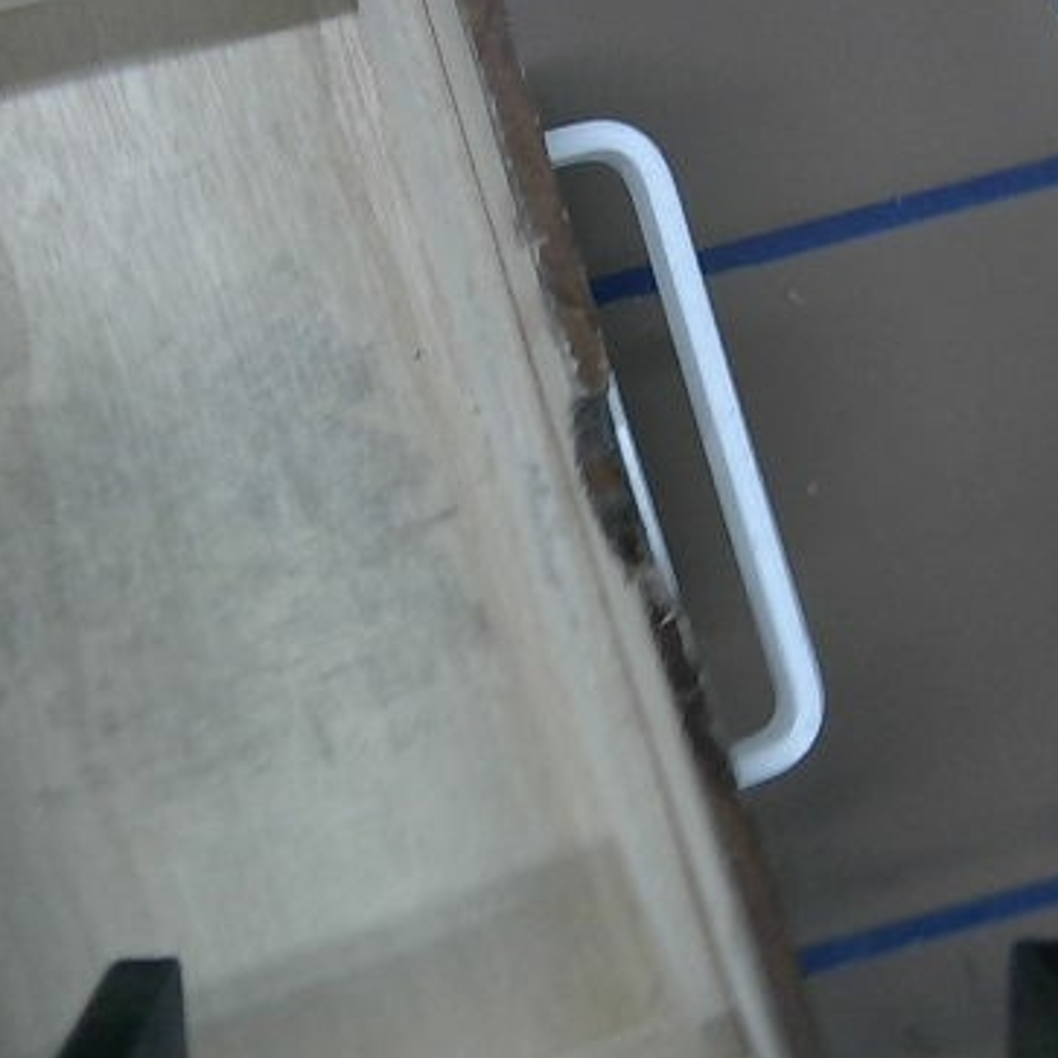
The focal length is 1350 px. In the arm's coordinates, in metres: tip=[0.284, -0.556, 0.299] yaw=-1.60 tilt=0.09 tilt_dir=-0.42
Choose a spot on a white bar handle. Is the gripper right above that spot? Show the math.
White bar handle: pixel (767, 750)
Going straight down, the gripper lands at: (514, 695)
Gap right in the image ≈ 0.059 m
Gap up in the image ≈ -0.011 m
Image right, in the arm's axes = (cos(yaw), sin(yaw)) = (cos(-1.60), sin(-1.60)) = (-0.029, -1.000)
Image up, in the arm's axes = (-sin(yaw), cos(yaw)) = (1.000, -0.029)
Move = gap right × image right + gap up × image up = 0.059 × (-0.029, -1.000) + (-0.011) × (1.000, -0.029) = (-0.013, -0.059) m
Target = tip + move = (0.284, -0.556) + (-0.013, -0.059) = (0.271, -0.615) m
Distance to move = √((-0.013)² + (-0.059)²) = 0.060 m
Lined up (within 0.02 m)? 0.060 ≥ 0.02, so no
